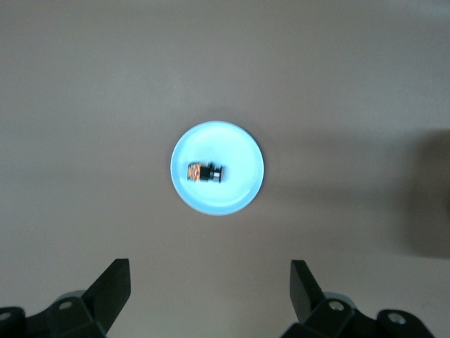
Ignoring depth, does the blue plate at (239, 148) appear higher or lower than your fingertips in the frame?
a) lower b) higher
b)
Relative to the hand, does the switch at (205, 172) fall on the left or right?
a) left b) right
a)
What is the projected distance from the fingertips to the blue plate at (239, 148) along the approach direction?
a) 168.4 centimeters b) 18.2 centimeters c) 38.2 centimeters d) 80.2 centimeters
c)
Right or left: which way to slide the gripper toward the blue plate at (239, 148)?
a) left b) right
b)
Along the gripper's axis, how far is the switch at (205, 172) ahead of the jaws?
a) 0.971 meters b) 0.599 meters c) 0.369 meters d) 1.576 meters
c)
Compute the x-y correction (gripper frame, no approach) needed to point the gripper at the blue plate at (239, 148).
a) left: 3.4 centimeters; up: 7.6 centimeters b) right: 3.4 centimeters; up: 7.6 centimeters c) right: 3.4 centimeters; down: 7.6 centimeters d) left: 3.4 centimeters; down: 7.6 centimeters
b)
